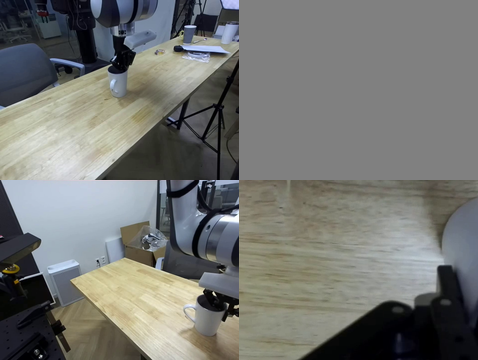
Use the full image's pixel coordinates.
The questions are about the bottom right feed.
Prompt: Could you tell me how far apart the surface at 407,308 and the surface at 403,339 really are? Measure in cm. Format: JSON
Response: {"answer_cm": 1.1}

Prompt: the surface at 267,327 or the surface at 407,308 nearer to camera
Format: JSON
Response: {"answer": "surface at 407,308"}

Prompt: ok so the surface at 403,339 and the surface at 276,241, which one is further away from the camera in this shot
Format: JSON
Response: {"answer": "surface at 276,241"}

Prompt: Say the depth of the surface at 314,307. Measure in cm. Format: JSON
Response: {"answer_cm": 28.0}

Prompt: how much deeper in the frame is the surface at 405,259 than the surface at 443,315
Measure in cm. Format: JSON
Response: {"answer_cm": 13.7}

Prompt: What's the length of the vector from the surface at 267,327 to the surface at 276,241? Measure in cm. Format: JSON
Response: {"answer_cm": 7.9}

